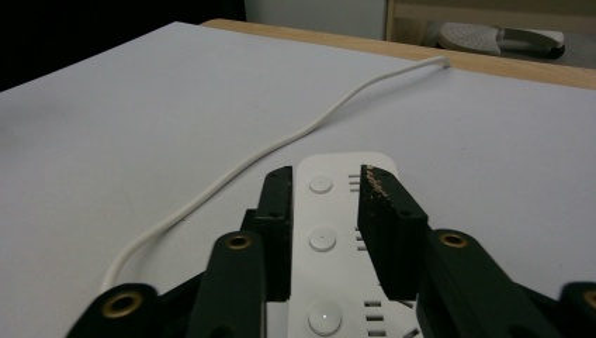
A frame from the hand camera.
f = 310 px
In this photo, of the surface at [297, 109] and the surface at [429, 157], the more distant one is the surface at [297, 109].
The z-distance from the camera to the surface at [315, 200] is 0.188 m.
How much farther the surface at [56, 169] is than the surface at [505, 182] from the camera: 0.067 m.
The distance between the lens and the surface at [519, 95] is 0.305 m.
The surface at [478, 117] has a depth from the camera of 0.283 m.
